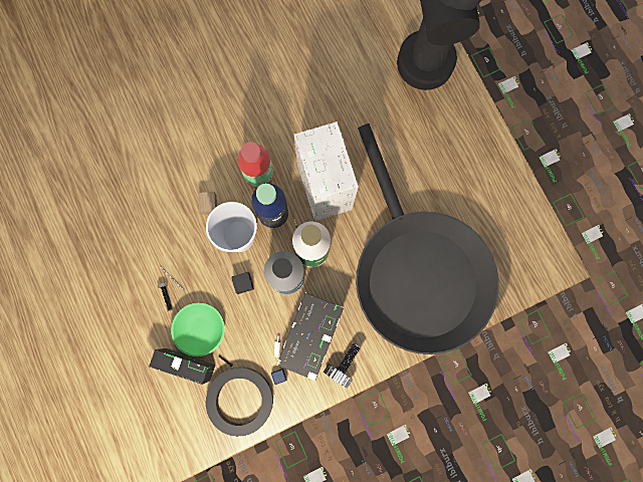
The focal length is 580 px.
1. How far away from the viewer does the box at [182, 366] sit? Tell me briefly.
Maybe 92.3cm.
2. what is distance of the bottle at [270, 205] to the camera
Tell me briefly.
Close to 90.1cm.
3. Does the point at [222, 80] lie farther from the camera than the point at [283, 201]? Answer yes or no.
yes
4. I want to know how far the block at [242, 282] is from the camera. Answer in a sentence.
I'd say 98.3cm.
5. the depth at the point at [443, 277]? Tell me briefly.
Estimated at 101.3cm.
6. Depth ordering question: the point at [479, 55] in front of the point at [29, 204] relative to the camera? Answer yes or no.
no
7. Of the point at [133, 151] and the point at [601, 242], which has the smaller depth? Tell me briefly.
The point at [133, 151], by the look of it.
